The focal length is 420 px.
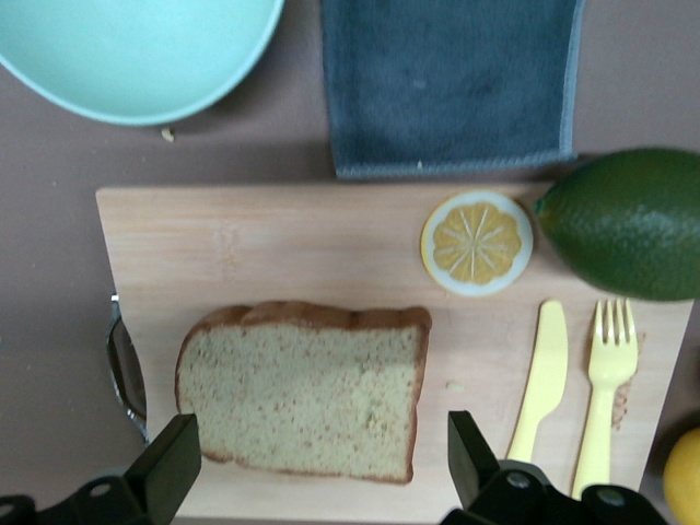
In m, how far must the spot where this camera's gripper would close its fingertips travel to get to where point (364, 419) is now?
0.094

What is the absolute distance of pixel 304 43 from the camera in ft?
0.675

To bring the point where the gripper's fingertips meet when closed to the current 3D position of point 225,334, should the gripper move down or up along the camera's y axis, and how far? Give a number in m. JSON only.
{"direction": "up", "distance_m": 0.021}

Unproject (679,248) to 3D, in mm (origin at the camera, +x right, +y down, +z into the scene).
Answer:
(126, -6, 161)

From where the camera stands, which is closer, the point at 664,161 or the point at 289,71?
the point at 664,161

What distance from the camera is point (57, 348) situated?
271 millimetres

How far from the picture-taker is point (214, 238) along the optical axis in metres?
0.232

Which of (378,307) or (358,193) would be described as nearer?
(358,193)

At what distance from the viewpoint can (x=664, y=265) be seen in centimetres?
16.5

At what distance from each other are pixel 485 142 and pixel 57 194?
0.236 metres

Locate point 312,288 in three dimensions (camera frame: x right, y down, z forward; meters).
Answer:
(-0.023, 0.014, 0.241)

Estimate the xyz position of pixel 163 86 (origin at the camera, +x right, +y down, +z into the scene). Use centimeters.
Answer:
(-8.4, -7.9, 18.8)

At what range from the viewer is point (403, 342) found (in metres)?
0.230

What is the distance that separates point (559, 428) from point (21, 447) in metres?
0.370

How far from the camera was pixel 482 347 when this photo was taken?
248 mm

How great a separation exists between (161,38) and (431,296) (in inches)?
7.37

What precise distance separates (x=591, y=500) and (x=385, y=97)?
0.595 feet

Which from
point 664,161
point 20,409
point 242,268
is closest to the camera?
point 664,161

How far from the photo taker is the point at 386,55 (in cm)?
20.2

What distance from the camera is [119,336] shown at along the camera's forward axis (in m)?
0.268

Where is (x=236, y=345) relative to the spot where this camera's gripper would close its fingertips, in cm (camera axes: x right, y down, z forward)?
(-5.3, -1.5, 7.0)

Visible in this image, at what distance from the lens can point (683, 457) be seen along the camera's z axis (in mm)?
263

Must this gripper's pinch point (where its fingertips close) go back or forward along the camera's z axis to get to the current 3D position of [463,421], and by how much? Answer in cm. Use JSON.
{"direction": "back", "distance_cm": 2.8}

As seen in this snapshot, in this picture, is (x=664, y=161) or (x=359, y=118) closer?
(x=664, y=161)

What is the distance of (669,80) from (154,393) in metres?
0.337

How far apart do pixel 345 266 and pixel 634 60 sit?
0.176m

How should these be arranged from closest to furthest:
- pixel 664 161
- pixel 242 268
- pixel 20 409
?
pixel 664 161, pixel 242 268, pixel 20 409
